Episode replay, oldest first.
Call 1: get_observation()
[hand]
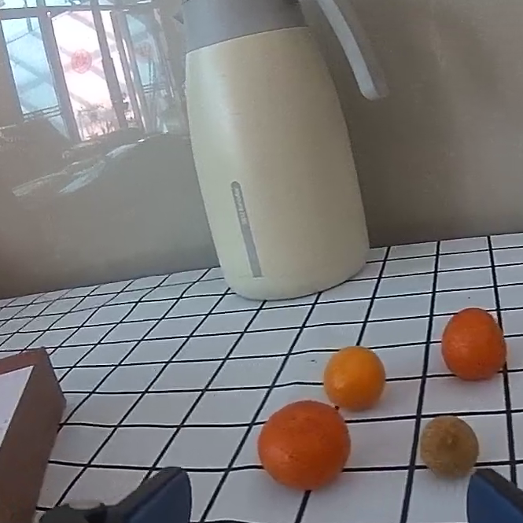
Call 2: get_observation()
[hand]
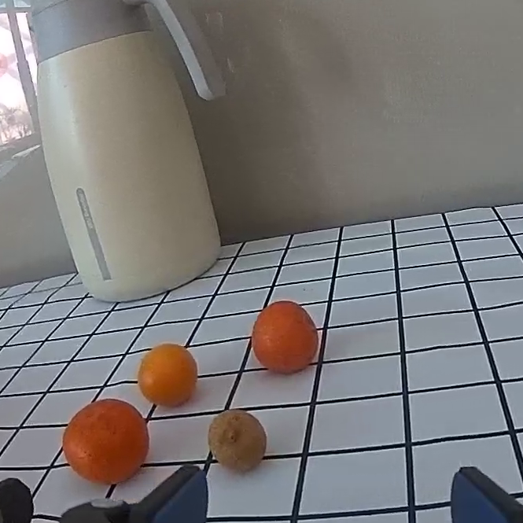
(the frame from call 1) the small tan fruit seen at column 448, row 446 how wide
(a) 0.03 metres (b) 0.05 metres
a
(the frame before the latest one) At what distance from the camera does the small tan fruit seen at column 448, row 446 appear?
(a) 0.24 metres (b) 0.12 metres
a
